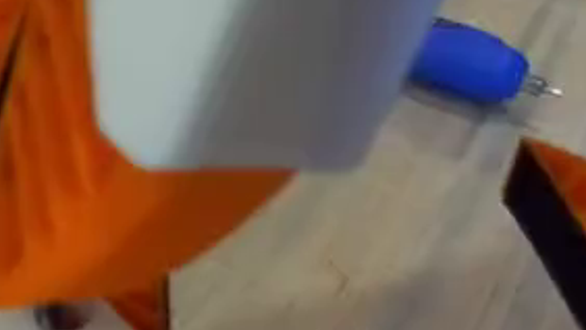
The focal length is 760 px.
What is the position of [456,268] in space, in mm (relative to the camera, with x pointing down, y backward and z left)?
(53, -411, -81)

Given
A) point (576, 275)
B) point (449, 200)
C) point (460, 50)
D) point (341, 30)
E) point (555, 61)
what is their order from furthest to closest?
point (555, 61) → point (460, 50) → point (449, 200) → point (576, 275) → point (341, 30)

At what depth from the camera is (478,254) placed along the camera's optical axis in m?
0.424

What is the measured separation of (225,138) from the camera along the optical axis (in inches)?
3.44

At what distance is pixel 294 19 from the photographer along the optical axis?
8.4cm

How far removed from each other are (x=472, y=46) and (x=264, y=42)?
1.474ft

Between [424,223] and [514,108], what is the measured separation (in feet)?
0.480

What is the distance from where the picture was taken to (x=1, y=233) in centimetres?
11.9

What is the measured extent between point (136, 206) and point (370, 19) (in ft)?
0.126

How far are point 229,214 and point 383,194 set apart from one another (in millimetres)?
344

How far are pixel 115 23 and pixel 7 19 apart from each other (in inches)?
2.04

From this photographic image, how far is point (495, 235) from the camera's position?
0.437 meters

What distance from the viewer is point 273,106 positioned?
8.9cm

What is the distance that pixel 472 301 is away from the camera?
397mm

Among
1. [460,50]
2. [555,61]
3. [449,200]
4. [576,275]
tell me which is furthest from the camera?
[555,61]

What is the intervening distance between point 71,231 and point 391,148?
0.387 meters

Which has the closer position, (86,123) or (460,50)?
(86,123)

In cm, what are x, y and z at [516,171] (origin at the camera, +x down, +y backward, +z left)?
(0.1, -17.1, -4.6)

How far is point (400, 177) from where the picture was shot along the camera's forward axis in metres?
0.462

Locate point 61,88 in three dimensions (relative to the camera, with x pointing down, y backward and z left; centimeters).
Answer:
(-1.1, -10.9, 3.5)

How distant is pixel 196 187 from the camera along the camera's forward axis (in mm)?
98

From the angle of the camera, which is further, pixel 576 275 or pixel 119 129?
pixel 576 275

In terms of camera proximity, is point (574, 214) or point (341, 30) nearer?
point (341, 30)
